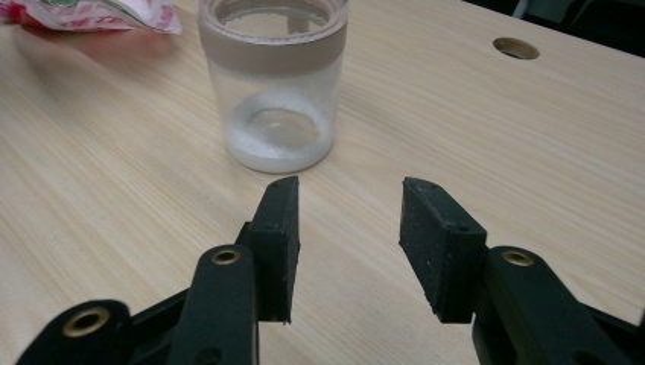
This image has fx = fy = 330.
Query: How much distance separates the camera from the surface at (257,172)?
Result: roughly 0.223 meters
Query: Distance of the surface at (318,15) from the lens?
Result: roughly 0.190 meters
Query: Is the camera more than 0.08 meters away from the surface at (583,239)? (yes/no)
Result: yes
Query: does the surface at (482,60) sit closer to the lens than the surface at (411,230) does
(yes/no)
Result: no
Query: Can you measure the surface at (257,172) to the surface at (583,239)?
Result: roughly 0.212 meters
